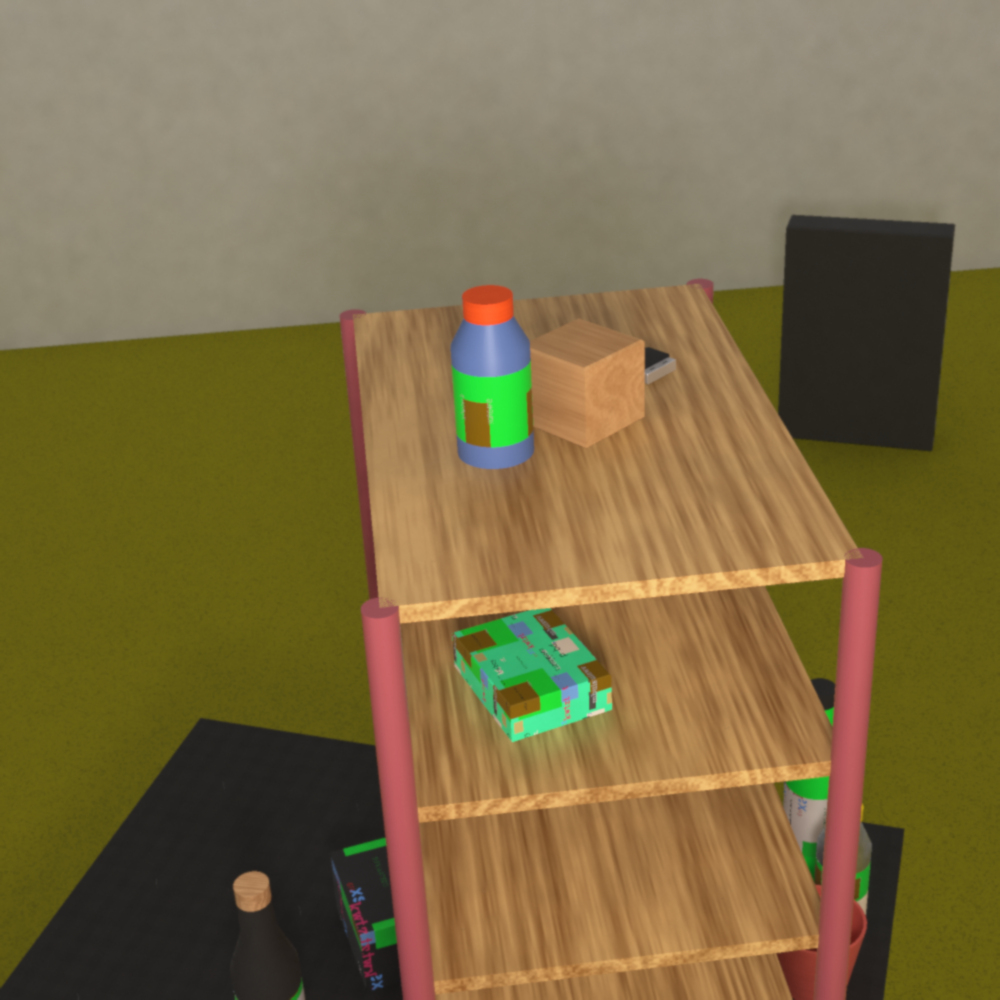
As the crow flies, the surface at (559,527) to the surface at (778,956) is 0.75 m.
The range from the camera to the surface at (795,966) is 1.48 m.
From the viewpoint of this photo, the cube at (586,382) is 0.97 m away.
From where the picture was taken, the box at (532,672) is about 0.98 m away.
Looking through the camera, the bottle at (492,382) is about 0.95 m away.
